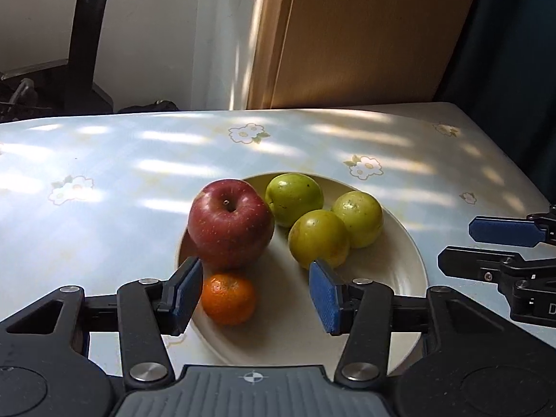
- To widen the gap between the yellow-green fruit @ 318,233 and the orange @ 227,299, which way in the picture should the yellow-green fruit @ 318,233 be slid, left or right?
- Right.
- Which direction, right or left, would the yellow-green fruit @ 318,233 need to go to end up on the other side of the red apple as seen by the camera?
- Left.
